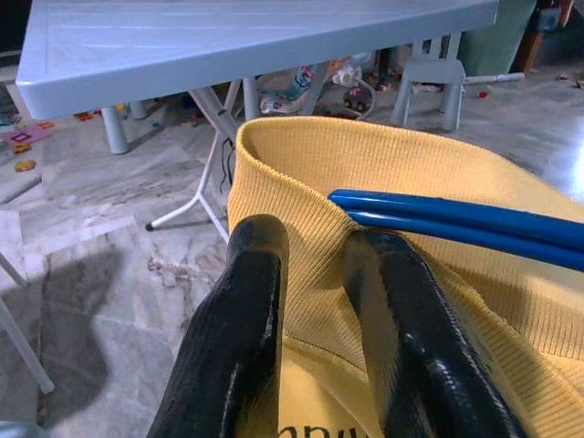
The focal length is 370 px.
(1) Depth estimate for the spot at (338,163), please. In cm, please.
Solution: 11.9 centimeters
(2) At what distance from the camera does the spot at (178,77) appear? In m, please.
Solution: 0.481 meters
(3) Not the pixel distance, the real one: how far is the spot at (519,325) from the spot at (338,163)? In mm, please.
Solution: 68 millimeters
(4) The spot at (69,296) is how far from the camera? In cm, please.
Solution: 103.6 centimeters
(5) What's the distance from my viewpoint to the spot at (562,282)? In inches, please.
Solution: 3.7 inches
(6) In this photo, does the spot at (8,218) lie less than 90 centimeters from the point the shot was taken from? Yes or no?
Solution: no
